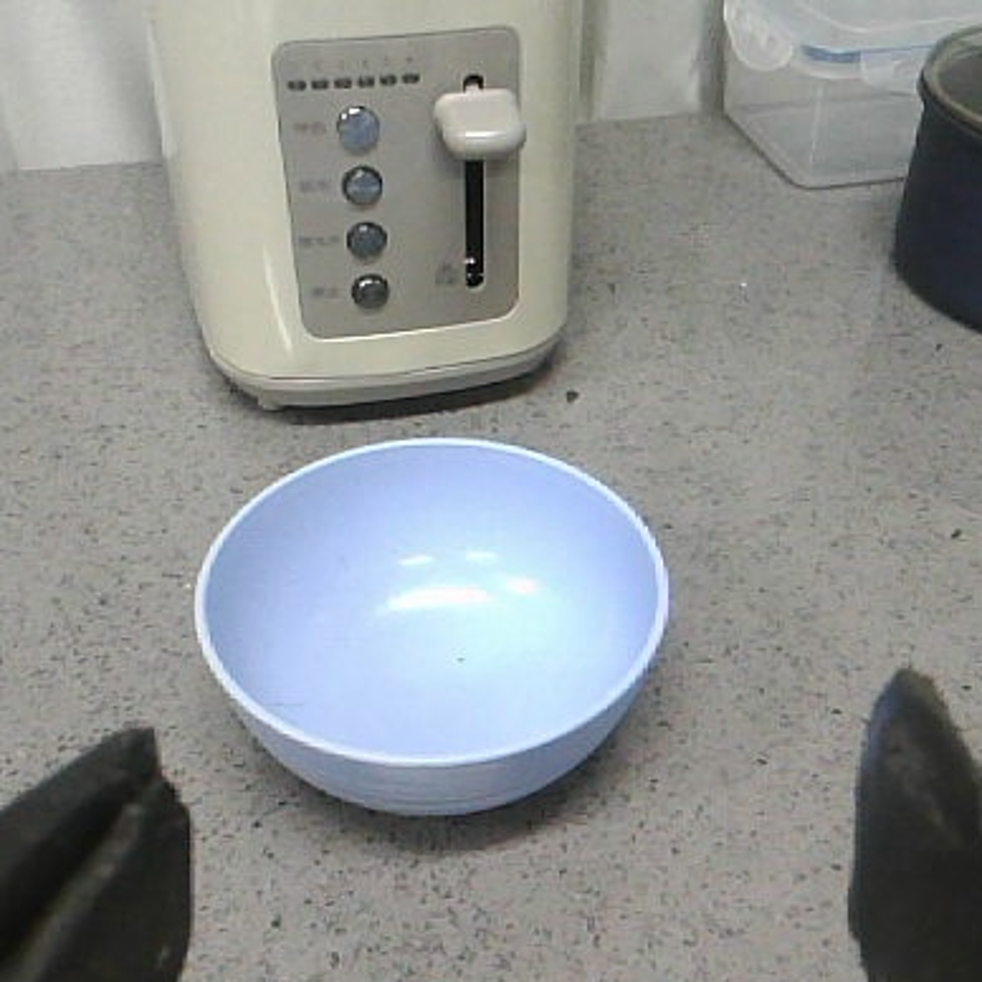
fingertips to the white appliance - 358 mm.
